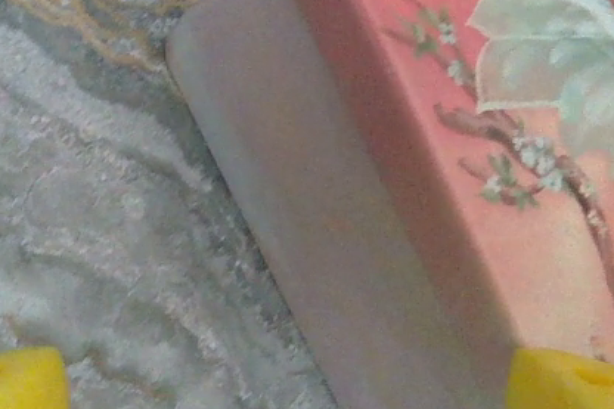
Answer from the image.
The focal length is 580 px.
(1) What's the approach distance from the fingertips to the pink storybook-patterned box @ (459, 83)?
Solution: 1.6 cm along the approach axis.
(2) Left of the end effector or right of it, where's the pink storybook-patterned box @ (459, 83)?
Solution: My answer: right.
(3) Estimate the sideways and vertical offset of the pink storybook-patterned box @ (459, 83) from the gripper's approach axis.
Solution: Move the gripper 2.6 cm to the right and 4.4 cm up.
